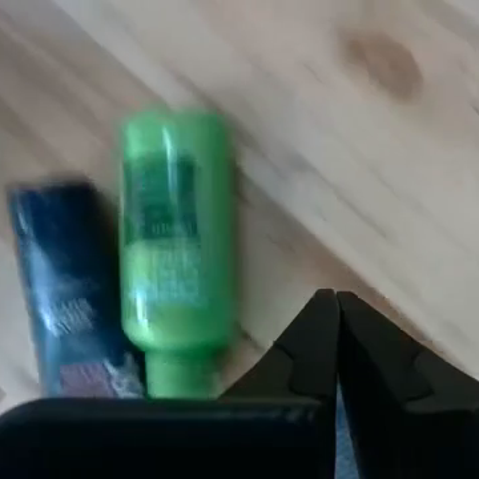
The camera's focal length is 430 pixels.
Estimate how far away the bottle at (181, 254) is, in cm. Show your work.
Physical span ≈ 3.9 cm
Edge pixels: (120, 254), (236, 254)
Apparent span = 236 - 120 = 116 px
Depth = focal length * physical span / apparent span = 430 * 3.9 / 116 = 14.5 cm
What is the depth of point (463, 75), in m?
0.153
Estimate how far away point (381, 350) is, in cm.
7.3
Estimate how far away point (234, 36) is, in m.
0.165
